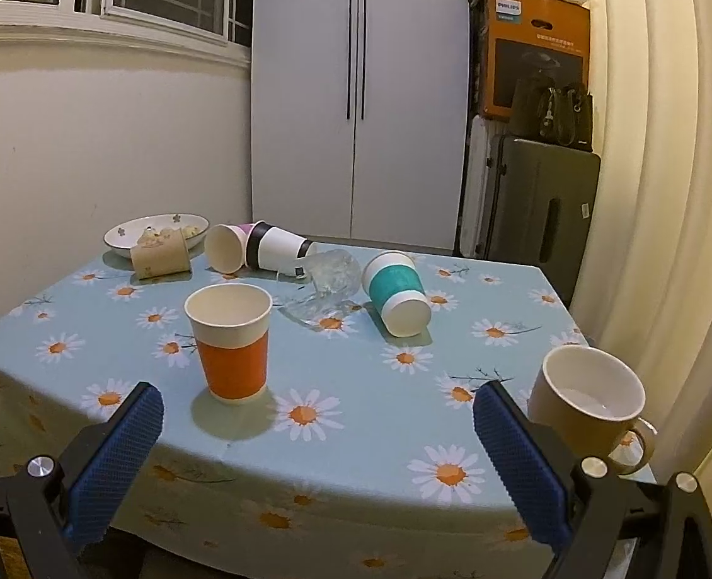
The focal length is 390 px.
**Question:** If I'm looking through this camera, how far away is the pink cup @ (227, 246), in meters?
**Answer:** ~0.557 meters.

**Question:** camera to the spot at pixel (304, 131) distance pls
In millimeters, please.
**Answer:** ~1691 millimeters.

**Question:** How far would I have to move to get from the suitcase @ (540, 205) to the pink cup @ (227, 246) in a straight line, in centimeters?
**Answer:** ~105.1 centimeters.

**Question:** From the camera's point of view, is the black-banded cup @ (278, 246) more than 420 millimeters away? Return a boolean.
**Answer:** True

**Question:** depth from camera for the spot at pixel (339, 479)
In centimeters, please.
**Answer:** ~26.1 centimeters.

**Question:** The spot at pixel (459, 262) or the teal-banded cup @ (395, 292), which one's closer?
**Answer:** The teal-banded cup @ (395, 292).

